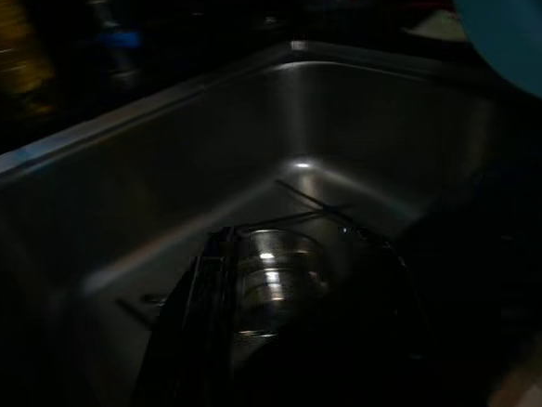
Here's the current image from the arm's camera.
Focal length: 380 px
### Where along the depth axis is the point at (309, 193), counting from the camera? Roughly is fine.
0.49 m

### What distance is the point at (427, 78) from the camera at? Roughly is fine.
0.36 m

### i need the depth for the point at (445, 137)
Roughly is fine.
0.37 m

